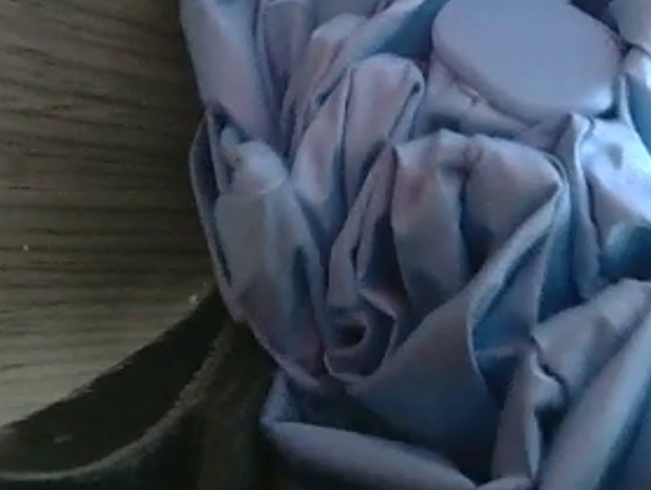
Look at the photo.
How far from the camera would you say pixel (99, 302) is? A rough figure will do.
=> 13 cm
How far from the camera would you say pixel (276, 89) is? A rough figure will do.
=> 11 cm
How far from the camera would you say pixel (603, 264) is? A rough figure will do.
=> 9 cm
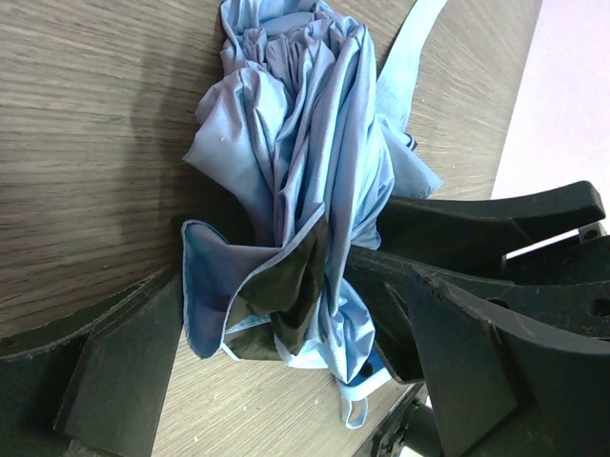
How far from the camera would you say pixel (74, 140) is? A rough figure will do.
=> 11 cm
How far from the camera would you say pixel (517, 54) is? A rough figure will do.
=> 54 cm
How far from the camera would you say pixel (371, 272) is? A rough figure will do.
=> 16 cm
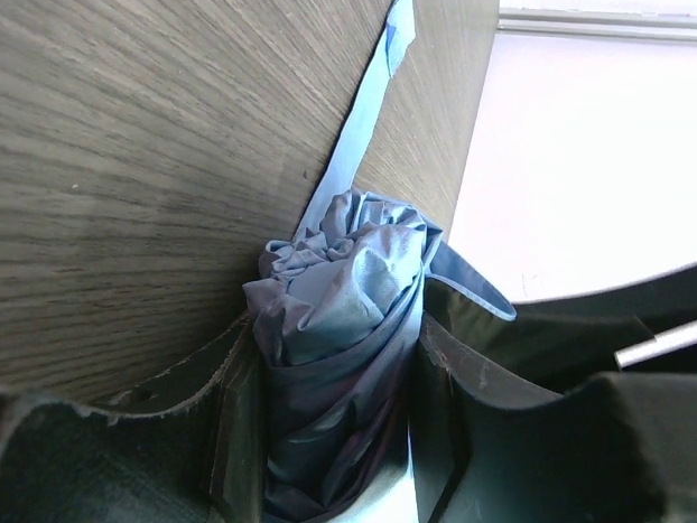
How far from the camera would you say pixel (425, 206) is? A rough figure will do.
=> 42 cm
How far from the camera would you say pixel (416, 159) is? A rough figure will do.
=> 34 cm
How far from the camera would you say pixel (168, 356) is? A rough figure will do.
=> 11 cm
